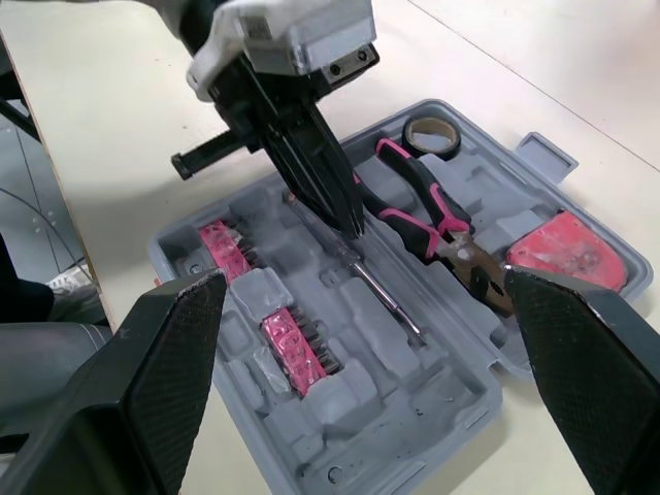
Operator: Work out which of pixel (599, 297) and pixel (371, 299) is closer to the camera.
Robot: Pixel (599, 297).
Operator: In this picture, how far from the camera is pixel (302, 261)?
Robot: 25.6 cm.
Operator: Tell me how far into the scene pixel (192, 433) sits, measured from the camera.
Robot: 7.7 cm.
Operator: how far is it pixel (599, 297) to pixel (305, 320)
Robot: 17.5 cm.
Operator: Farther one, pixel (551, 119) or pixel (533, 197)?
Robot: Pixel (551, 119).
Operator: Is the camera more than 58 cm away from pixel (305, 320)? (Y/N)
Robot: N.
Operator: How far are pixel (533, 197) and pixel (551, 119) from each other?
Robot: 10.6 cm.
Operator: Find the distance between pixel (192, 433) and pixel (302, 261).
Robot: 18.2 cm.
